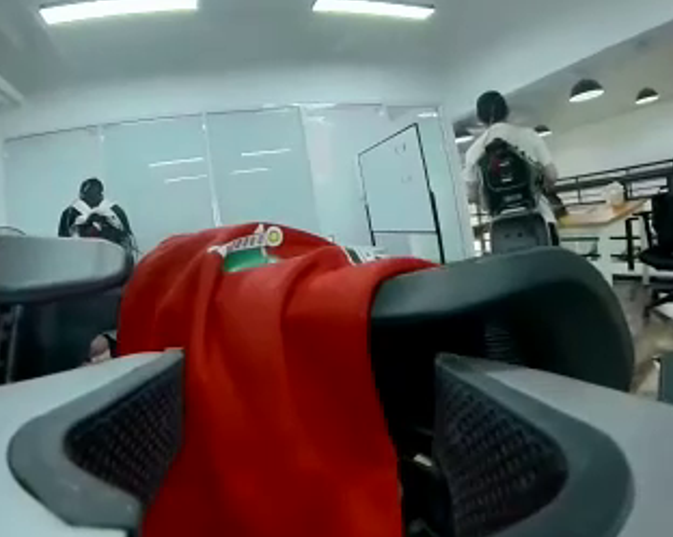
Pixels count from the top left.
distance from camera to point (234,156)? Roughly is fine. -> 329 cm
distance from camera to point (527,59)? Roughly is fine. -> 304 cm
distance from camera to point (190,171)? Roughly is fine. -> 314 cm
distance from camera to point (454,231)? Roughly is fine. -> 470 cm
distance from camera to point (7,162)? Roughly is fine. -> 230 cm
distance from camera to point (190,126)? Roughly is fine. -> 305 cm
